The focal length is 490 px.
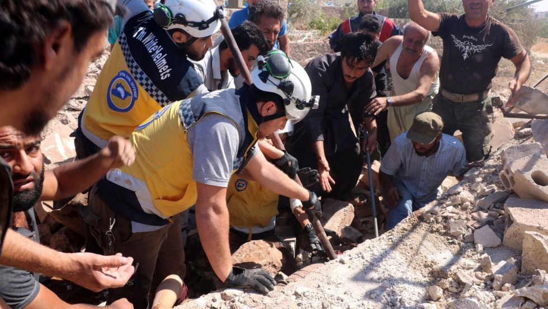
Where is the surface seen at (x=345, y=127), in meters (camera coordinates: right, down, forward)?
(0.71, -0.26, 4.91)

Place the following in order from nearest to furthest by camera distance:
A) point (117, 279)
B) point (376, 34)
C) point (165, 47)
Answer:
point (117, 279)
point (165, 47)
point (376, 34)

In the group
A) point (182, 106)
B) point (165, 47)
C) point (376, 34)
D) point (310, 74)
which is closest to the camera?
point (182, 106)

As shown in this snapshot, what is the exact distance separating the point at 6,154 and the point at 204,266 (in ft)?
7.57

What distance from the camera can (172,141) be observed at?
2682 millimetres

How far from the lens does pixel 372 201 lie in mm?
4977

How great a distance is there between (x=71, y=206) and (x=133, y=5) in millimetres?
1637

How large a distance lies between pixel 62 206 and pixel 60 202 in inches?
1.3

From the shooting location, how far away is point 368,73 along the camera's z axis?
186 inches

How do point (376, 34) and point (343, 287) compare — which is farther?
point (376, 34)

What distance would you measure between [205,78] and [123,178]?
1.14 metres

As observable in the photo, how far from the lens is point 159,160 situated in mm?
2736

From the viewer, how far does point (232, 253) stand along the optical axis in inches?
149

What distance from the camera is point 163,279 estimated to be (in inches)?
138

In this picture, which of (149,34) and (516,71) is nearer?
(149,34)

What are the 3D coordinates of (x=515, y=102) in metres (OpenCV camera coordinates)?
(2.39, -0.51, 4.89)

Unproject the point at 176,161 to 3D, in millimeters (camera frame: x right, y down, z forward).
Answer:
(-534, 38, 2707)

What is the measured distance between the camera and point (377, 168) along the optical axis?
5.49m

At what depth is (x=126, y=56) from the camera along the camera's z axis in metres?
3.26

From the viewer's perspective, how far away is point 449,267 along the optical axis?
3053 mm

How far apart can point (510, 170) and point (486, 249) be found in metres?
0.65

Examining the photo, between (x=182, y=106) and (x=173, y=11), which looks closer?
(x=182, y=106)

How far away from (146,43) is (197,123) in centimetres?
93
